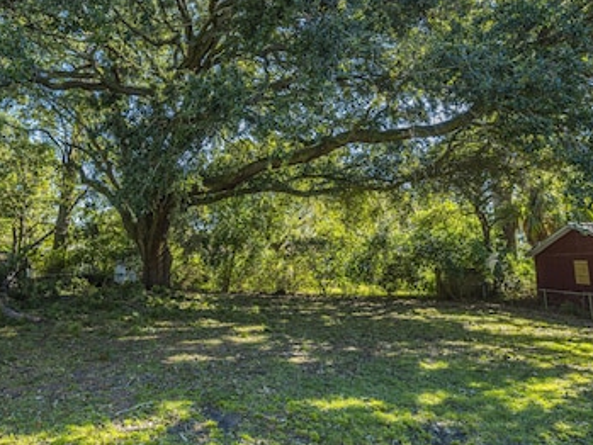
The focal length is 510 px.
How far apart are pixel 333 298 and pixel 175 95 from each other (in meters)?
11.1

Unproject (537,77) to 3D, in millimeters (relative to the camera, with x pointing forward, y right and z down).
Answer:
(7187, 3101, -1950)

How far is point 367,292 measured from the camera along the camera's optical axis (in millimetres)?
18733

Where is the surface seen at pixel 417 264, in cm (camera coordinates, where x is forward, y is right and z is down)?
(1784, 378, 128)

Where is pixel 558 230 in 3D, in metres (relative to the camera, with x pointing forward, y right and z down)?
(17.41, 7.84, 0.12)

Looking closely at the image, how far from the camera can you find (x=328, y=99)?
24.9 ft

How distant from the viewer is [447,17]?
8669 mm

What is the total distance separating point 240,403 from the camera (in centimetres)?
507

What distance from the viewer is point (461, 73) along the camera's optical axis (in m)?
7.30

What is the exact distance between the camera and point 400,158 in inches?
490

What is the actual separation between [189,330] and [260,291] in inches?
360

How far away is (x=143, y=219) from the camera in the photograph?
42.0 feet

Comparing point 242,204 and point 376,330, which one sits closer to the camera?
point 376,330

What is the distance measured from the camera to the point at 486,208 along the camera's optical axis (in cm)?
1760

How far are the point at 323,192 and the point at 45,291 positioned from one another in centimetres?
768

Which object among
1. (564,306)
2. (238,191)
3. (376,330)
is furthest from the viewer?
(564,306)

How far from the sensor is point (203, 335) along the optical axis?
8.85 meters

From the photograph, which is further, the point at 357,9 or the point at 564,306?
the point at 564,306

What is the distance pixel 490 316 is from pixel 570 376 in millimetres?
6242

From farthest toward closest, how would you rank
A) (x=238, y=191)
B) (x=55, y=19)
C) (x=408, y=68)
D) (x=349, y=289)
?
(x=349, y=289) → (x=238, y=191) → (x=408, y=68) → (x=55, y=19)

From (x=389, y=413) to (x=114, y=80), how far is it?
684 centimetres

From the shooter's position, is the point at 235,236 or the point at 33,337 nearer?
the point at 33,337

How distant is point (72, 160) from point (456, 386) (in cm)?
815
